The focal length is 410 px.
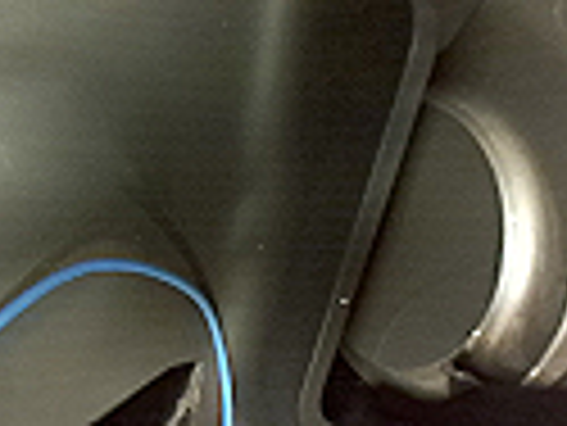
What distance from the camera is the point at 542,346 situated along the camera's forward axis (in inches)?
4.46

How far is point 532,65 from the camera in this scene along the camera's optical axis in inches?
4.64

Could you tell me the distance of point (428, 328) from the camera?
13.5cm

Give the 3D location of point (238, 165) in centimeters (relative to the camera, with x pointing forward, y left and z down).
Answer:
(15.7, 1.8, -1.8)

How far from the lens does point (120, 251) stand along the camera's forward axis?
147 mm

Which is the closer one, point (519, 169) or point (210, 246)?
point (519, 169)

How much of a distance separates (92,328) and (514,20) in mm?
171

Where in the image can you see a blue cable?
[151,274]

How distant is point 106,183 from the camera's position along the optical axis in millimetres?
139

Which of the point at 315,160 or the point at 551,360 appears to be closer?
the point at 551,360

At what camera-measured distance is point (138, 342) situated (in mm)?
157

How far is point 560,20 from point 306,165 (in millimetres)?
81

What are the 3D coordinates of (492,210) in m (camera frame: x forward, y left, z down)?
(0.119, -0.057, -0.001)

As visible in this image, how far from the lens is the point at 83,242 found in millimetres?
140

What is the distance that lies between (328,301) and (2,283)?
11.6cm

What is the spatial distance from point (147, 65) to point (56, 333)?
102 millimetres

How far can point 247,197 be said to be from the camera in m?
0.160
